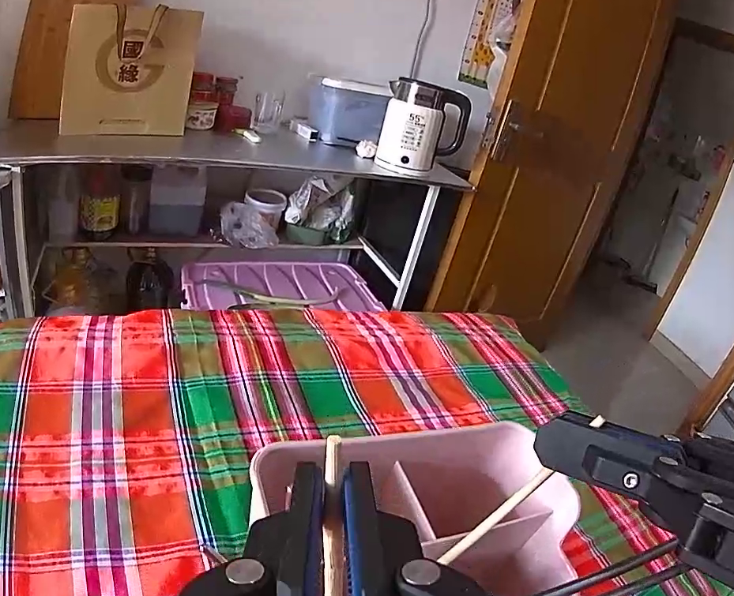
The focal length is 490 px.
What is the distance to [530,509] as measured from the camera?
222 millimetres

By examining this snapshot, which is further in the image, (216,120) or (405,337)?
(216,120)

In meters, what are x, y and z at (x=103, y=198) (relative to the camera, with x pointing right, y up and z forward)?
(-0.707, 0.288, 1.164)

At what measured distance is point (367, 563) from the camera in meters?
0.078

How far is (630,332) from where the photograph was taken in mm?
2684

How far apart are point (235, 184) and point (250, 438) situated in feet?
3.933

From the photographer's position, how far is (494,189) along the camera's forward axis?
1.349 m

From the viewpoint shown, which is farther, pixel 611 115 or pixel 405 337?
pixel 611 115

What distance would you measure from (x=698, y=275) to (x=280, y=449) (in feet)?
9.656

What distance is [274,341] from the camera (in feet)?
1.557

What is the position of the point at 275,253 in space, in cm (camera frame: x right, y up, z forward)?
(-27.7, 13.7, 145.8)

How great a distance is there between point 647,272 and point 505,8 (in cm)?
297.0

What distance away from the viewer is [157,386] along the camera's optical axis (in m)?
0.380

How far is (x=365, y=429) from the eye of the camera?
0.406 m

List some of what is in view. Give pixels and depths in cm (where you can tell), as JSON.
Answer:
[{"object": "brown paper bag", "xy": [129, 71], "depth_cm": 92.7}, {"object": "pink plastic basket", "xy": [508, 454], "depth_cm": 24.0}, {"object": "kettle", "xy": [421, 126], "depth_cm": 112.6}, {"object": "thin wooden chopstick", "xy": [332, 470]}, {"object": "soft checked cloth", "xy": [42, 430], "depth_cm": 30.2}]

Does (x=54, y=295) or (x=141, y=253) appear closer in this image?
(x=54, y=295)

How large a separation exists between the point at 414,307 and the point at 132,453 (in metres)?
1.228

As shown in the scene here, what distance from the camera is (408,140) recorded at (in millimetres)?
1143
